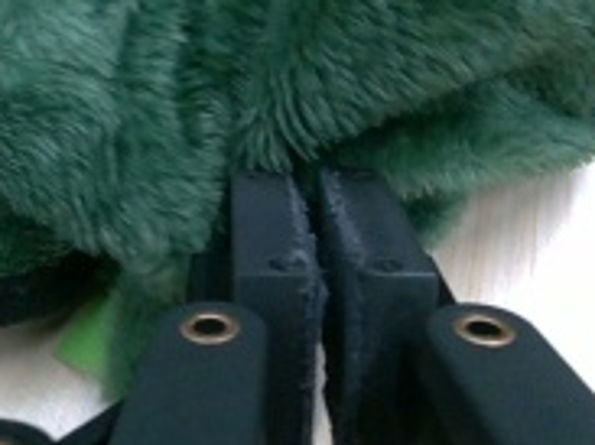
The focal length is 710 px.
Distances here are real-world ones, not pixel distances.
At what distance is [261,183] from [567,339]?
0.210ft

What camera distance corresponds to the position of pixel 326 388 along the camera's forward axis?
8.9 cm

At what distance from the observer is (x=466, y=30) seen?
0.10 metres

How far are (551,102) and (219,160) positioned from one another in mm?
45

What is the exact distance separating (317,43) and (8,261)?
60 mm

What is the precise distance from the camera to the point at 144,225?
0.09 m

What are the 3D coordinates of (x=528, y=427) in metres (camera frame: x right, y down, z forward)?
(0.018, 0.016, 0.060)

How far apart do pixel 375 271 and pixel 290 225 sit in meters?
0.01

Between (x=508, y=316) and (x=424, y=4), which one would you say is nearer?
(x=508, y=316)

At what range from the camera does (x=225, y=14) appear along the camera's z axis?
0.10 meters

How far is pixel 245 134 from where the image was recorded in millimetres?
92

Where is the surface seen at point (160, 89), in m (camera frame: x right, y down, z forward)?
(-0.020, -0.020, 0.103)

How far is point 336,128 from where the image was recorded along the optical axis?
3.55 inches

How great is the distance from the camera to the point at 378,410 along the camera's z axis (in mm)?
81

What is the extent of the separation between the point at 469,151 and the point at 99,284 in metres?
0.06

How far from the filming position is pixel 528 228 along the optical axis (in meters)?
0.13

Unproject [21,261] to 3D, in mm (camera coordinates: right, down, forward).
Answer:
(-44, 6, 110)

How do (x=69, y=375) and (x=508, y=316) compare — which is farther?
(x=69, y=375)

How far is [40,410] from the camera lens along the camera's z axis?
0.11 meters

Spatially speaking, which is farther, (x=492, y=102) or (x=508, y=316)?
(x=492, y=102)

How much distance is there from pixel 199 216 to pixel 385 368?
3.1cm
